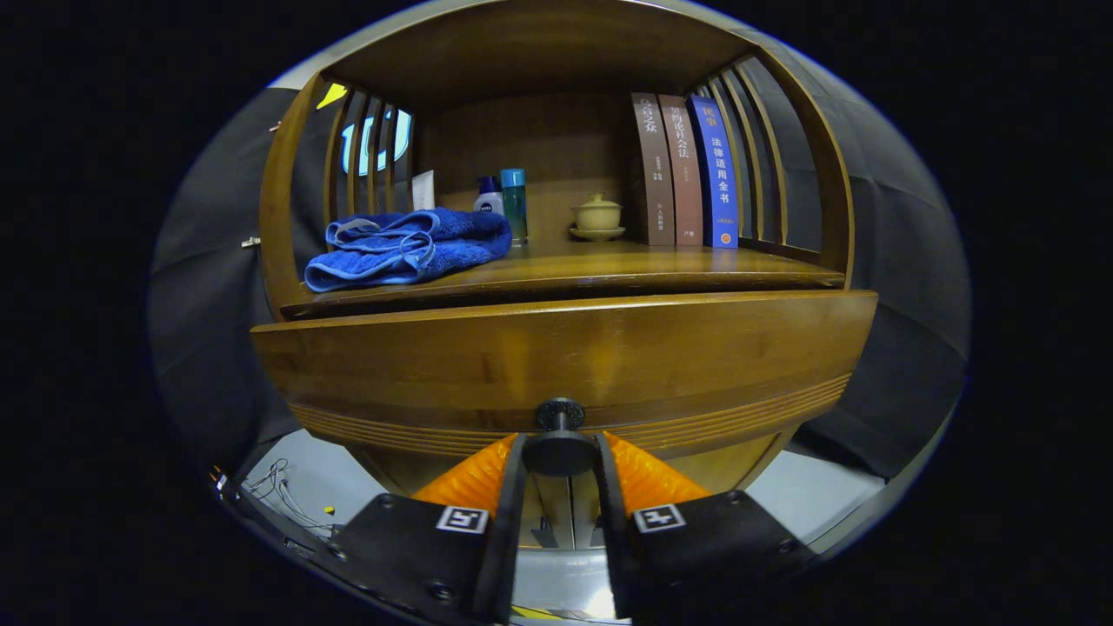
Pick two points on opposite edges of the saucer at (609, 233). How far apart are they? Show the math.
Physical span ≈ 7.0 cm
Edge pixels: (573, 234), (621, 234)
Apparent span = 621 − 573 = 48 px
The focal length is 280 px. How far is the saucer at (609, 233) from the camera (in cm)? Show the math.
Depth = focal length × physical span ÷ apparent span = 280 × 7.0 ÷ 48 = 40.8 cm
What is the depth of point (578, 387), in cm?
13.4
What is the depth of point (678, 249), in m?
0.277
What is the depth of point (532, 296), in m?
0.162
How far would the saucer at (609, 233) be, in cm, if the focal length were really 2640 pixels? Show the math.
Depth = focal length × physical span ÷ apparent span = 2640 × 7.0 ÷ 48 = 385.0 cm
